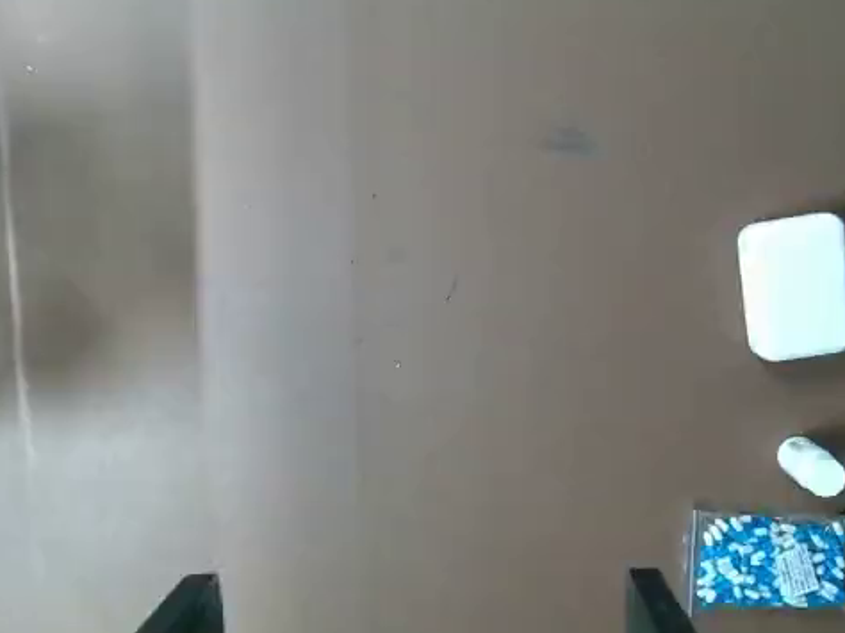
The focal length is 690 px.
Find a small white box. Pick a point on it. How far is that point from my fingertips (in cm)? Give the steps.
Where the fingertips would meet: pixel (429, 576), depth ≈ 15.6 cm
Small white box: pixel (792, 259), depth ≈ 51.5 cm
Forward = object depth - fingertip depth = 51.5 - 15.6 = 35.9 cm
Right of the fingertips ≈ 25.2 cm
Down from the fingertips ≈ -11.1 cm
Distance = √(forward² + right² + down²) = √(35.9² + 25.2² + (-11.1)²) = 45.2 cm
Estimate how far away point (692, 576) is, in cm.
58.8
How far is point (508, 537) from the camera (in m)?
0.594
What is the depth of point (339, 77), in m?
0.546
